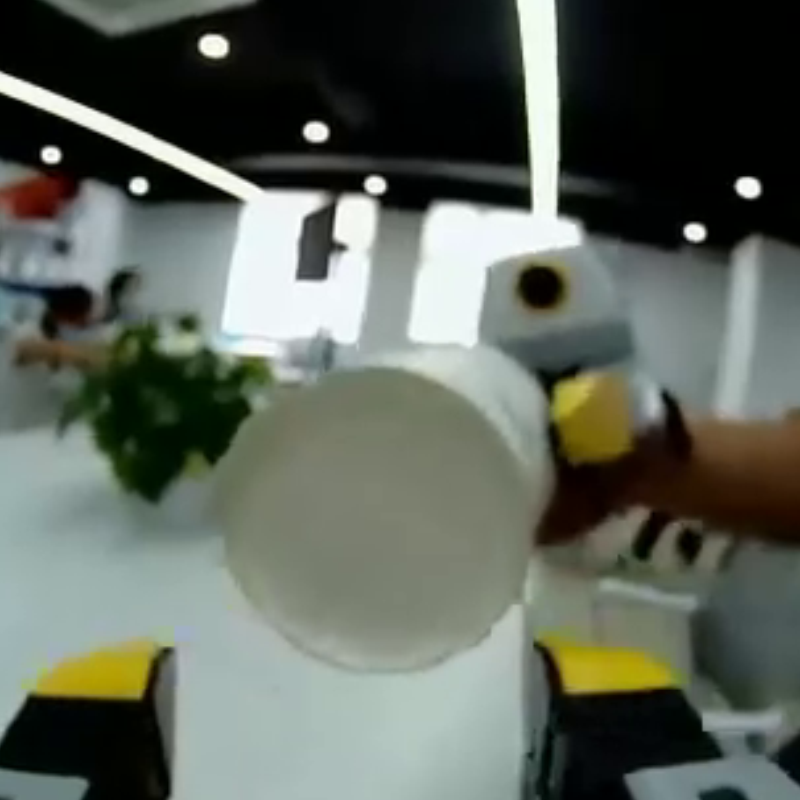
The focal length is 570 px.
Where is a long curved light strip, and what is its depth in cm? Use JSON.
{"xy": [130, 141], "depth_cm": 425.2}
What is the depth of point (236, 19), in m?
2.668
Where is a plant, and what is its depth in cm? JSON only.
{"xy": [165, 405], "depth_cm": 76.2}
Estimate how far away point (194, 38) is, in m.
2.981
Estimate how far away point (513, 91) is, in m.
3.108
